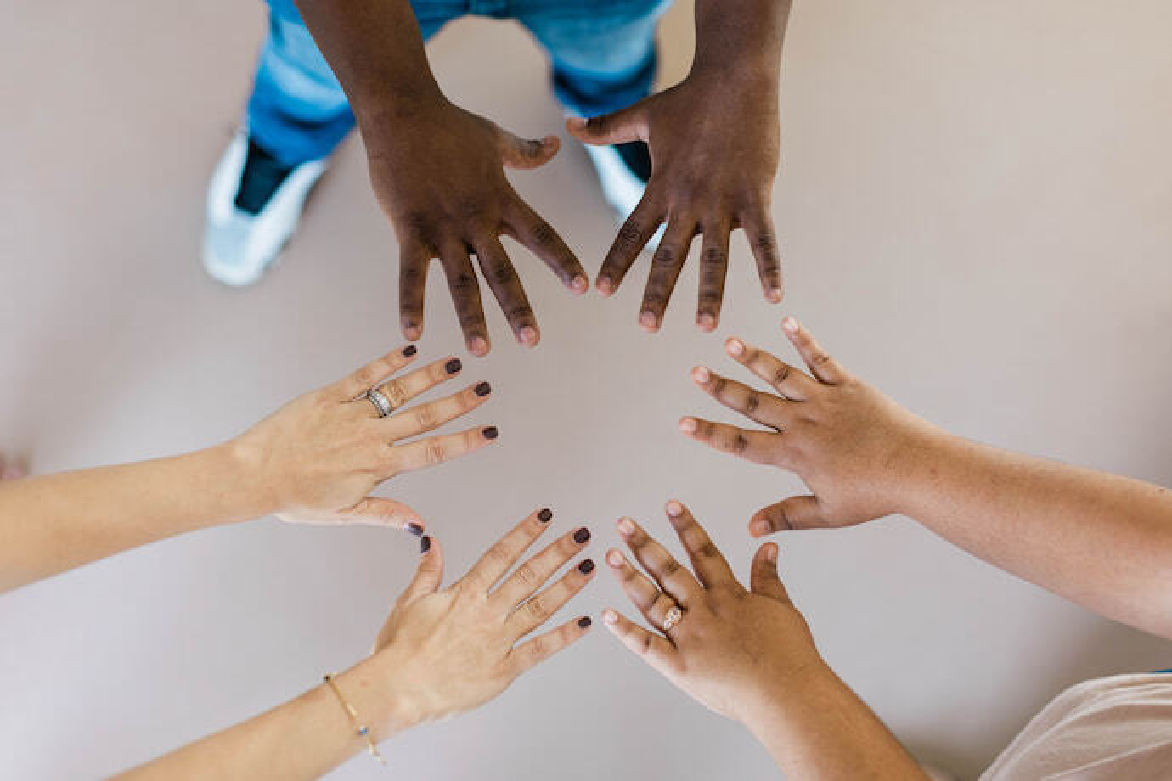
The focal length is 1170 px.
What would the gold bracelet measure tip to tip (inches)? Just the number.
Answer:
3.5
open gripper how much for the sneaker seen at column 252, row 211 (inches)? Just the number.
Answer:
4.0
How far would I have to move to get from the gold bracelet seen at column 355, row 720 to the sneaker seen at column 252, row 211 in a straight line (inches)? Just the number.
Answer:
22.8
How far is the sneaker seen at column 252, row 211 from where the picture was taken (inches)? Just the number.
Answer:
49.0
